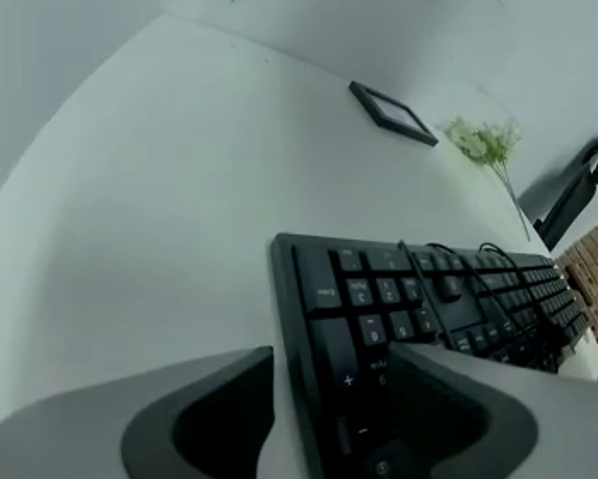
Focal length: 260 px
- the keyboard at (457, 295) distance from viewpoint: 5.8 in
